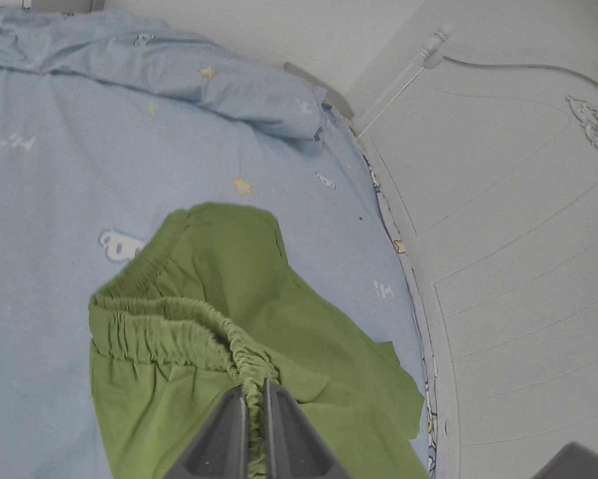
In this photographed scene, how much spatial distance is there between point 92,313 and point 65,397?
0.271 feet

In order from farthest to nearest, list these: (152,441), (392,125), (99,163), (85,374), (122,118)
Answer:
(392,125), (122,118), (99,163), (85,374), (152,441)

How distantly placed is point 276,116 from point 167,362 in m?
0.478

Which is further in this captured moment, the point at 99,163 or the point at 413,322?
the point at 413,322

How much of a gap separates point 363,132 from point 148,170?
0.867 meters

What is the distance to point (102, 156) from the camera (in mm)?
219

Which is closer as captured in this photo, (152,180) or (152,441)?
(152,441)

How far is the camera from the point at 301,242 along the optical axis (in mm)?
348

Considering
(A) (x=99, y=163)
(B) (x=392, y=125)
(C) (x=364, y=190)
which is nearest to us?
(A) (x=99, y=163)

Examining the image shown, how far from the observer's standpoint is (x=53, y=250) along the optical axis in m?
0.137

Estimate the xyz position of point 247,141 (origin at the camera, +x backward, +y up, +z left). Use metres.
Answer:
(-0.415, 0.187, 0.092)

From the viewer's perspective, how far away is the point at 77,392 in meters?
0.097

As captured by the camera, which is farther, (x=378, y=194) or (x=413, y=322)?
(x=378, y=194)

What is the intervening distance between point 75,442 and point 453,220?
693 millimetres

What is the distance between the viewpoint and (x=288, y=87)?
523 mm

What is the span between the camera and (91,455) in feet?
0.252

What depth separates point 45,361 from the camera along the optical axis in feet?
0.301

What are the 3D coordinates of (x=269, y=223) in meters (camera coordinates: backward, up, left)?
(-0.244, 0.017, 0.031)

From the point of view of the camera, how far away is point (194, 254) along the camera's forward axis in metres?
0.199

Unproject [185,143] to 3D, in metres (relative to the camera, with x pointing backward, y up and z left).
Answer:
(-0.318, 0.155, 0.169)

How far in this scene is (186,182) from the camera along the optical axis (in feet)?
0.911

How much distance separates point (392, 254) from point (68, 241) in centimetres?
56.2

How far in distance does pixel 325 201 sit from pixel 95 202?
383 mm
